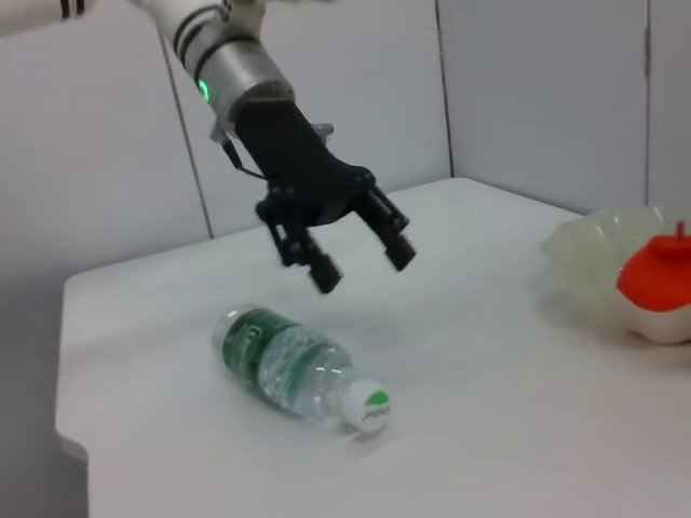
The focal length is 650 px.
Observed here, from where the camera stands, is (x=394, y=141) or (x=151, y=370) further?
(x=394, y=141)

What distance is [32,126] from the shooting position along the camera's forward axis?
2.636 feet

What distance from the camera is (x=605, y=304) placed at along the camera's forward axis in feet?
1.650

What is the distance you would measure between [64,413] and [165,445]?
12.0 centimetres

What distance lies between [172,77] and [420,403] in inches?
22.62

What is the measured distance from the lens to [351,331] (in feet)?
1.984

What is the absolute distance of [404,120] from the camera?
1013 mm

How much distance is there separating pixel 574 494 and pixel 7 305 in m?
0.758

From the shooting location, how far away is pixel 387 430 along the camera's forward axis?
45.7 centimetres

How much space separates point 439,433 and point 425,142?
2.205 ft

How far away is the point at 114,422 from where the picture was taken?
20.47 inches

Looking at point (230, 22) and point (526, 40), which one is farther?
point (526, 40)

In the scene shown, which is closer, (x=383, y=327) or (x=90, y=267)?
(x=383, y=327)

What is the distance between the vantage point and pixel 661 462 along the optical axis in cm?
38.7

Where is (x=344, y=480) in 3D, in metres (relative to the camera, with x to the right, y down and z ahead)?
(-0.005, 0.139, 0.414)

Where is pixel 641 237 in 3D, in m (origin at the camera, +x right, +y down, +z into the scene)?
(0.273, -0.021, 0.623)

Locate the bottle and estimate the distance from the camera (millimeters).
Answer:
[297, 368], 461 millimeters

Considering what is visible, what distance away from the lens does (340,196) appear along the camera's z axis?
1.429 feet
